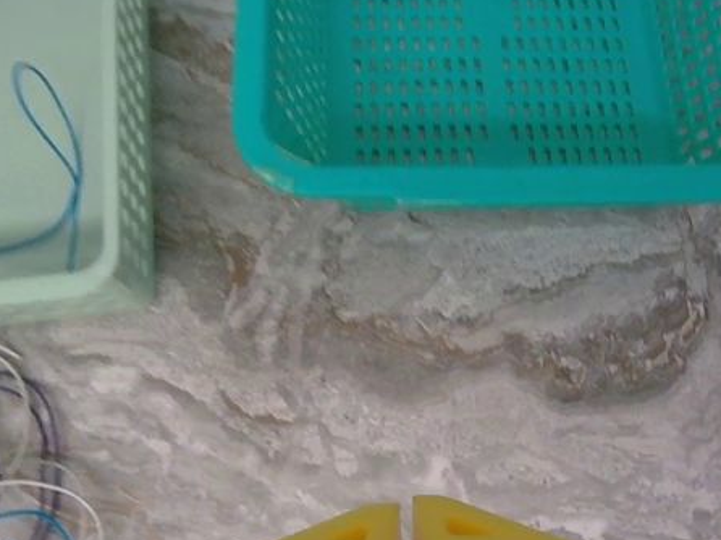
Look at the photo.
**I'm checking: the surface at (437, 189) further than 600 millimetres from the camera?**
No.

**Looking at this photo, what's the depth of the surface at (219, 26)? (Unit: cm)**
About 39.2 centimetres.

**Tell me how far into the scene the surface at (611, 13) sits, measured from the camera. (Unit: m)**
About 0.390 metres.

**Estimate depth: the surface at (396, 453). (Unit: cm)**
About 31.4 centimetres.

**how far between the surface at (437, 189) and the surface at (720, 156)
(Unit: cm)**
About 17.5 centimetres.

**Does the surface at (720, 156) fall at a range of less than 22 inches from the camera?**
Yes.

